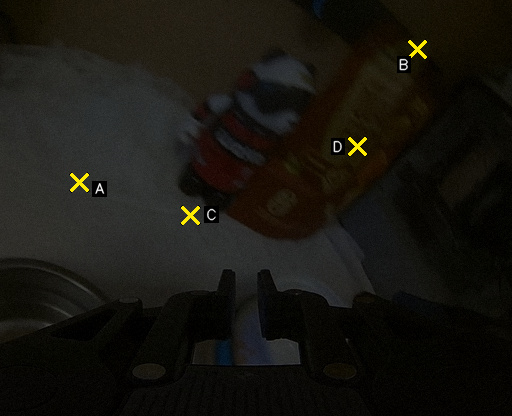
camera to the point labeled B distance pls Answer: 32.5cm.
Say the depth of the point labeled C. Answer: 44.8cm.
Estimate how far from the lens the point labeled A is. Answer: 35.9cm.
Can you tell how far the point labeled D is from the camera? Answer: 40.9cm.
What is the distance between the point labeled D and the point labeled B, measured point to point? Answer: 15.1cm.
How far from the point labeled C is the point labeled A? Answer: 16.0cm.
